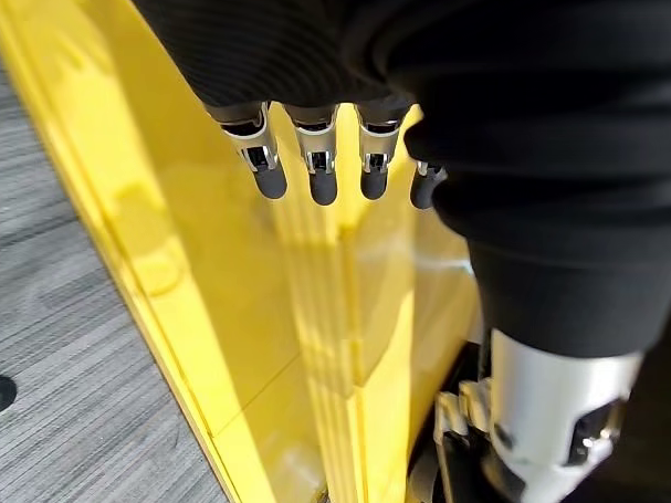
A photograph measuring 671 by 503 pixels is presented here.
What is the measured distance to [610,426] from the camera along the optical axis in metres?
0.074

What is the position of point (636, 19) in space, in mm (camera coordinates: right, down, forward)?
(33, -26, 39)

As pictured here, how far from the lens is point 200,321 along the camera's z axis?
22.81 inches

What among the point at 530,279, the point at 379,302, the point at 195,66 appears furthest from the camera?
the point at 379,302

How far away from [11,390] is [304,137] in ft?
2.135

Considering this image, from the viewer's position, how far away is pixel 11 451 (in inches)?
20.83

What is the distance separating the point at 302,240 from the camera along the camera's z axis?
0.248 metres

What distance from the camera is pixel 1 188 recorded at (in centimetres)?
47.4

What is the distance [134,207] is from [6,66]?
0.717ft

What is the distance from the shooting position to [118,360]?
62.7 centimetres

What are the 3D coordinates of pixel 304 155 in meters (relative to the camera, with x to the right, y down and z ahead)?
(-0.014, -0.044, 0.162)

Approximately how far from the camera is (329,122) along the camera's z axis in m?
0.139

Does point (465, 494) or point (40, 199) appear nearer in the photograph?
point (465, 494)

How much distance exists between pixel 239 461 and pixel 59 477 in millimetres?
309

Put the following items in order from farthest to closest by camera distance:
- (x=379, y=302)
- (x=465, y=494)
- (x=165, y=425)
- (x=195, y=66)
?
(x=165, y=425)
(x=379, y=302)
(x=465, y=494)
(x=195, y=66)

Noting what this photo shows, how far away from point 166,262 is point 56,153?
0.183 m

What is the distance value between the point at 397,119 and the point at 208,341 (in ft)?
1.843

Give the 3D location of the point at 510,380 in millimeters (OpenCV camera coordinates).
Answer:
(41, 31, 79)

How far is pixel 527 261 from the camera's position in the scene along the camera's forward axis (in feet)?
0.195

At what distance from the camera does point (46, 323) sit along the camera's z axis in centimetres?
53.7

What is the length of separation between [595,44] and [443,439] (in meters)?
0.277

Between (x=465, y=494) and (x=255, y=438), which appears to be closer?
(x=465, y=494)

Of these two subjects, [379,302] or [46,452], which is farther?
[46,452]
